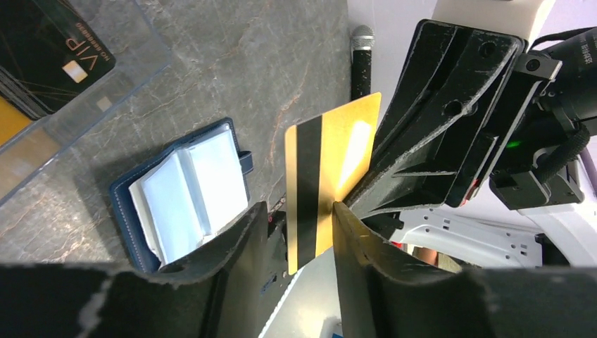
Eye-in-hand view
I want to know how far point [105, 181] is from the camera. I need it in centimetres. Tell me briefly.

Looks like 22.5 centimeters.

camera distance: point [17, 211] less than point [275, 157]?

yep

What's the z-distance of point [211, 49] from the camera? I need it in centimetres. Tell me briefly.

30.0 centimeters, roughly.

